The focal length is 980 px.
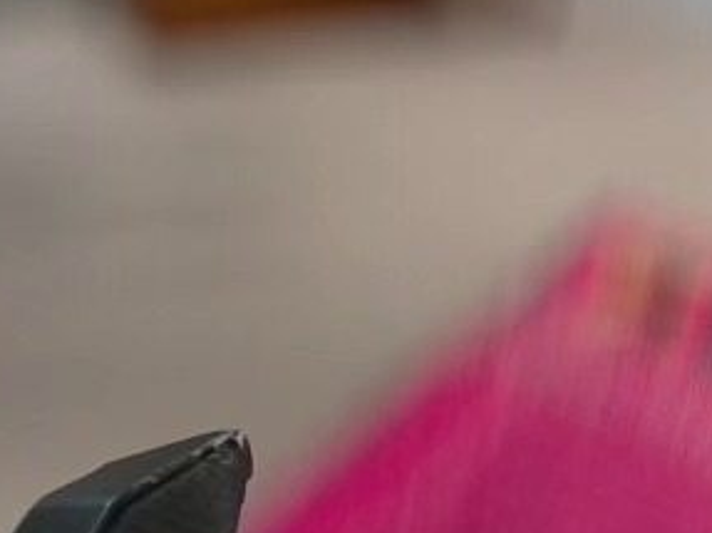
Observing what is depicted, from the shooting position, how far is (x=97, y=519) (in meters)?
0.075

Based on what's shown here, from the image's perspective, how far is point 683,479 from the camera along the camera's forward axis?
0.235 m

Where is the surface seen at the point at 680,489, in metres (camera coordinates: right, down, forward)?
(0.081, 0.056, 0.232)

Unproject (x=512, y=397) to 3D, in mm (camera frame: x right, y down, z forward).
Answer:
(42, 36, 260)

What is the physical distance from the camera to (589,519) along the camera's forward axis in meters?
0.222

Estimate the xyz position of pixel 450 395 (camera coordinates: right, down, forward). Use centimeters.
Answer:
(2.5, 3.5, 26.0)

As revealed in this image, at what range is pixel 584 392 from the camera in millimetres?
262

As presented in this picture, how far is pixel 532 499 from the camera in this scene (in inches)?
8.92

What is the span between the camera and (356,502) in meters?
0.222

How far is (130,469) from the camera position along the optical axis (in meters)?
0.086

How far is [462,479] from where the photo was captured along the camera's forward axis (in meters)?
0.231

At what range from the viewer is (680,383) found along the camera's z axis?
0.268 m
